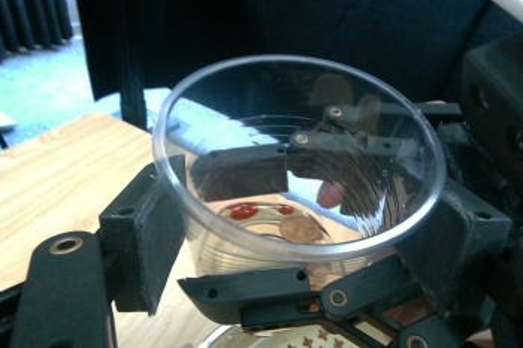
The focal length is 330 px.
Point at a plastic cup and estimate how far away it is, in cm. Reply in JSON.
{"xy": [308, 147], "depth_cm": 12.1}
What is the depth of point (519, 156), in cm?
9.5
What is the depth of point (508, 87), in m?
0.091
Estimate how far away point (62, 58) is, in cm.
203.7
